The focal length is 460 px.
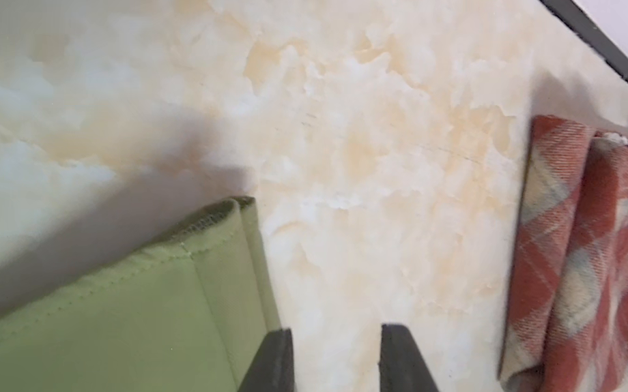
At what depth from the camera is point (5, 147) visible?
5.62 inches

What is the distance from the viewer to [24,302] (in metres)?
0.157

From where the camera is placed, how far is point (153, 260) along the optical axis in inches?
6.76

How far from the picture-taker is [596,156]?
1.129 feet

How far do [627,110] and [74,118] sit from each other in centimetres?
52.8

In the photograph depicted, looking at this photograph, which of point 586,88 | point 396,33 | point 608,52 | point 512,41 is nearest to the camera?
point 396,33

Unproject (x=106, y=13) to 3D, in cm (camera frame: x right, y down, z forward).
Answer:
(-7.0, -5.8, 14.9)

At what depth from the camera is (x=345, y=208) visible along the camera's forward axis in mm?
236

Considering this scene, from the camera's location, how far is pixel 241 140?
0.192 meters

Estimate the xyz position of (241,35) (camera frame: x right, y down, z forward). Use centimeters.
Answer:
(-2.9, -6.3, 18.1)

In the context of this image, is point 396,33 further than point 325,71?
Yes

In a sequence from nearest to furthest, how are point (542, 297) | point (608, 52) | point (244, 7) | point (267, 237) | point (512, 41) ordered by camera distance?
1. point (244, 7)
2. point (267, 237)
3. point (512, 41)
4. point (542, 297)
5. point (608, 52)

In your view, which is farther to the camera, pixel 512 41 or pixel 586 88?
pixel 586 88

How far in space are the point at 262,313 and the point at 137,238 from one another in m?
0.067

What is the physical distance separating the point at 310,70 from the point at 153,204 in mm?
86

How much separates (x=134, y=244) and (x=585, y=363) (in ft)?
1.085

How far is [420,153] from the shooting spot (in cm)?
26.6

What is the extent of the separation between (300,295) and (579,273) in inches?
9.00

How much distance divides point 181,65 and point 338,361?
0.533 ft

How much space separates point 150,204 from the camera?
0.174 metres

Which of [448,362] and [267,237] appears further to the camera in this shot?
[448,362]

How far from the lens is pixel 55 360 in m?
0.161

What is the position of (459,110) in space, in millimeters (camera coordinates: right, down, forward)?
(93, -52, 283)
